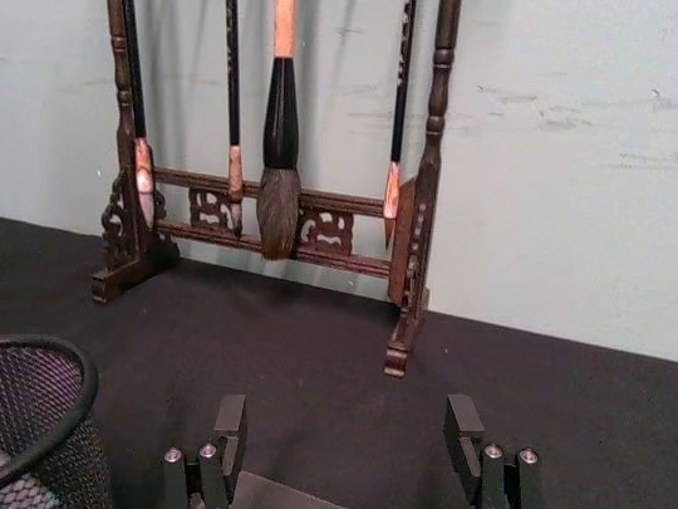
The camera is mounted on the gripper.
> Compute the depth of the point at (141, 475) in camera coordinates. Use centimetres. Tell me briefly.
Around 24.7 centimeters.
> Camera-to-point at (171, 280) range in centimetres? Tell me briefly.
That's 44.9 centimeters.
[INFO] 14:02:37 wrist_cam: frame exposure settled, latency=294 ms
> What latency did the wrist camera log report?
294 ms
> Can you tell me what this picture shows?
Several brushes hang from a carved dark wooden stand on a black surface against a pale wall, with a black mesh container at the left and gripper fingers at the bottom.
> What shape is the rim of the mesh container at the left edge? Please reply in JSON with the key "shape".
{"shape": "round"}
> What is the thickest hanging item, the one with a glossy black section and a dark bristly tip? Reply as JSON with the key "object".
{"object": "large calligraphy brush"}
